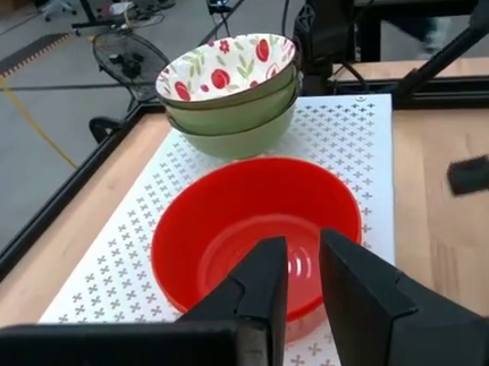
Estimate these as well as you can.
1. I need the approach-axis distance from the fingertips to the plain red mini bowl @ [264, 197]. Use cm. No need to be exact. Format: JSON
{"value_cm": 15}
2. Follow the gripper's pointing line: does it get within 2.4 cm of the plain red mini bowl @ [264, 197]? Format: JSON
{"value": false}
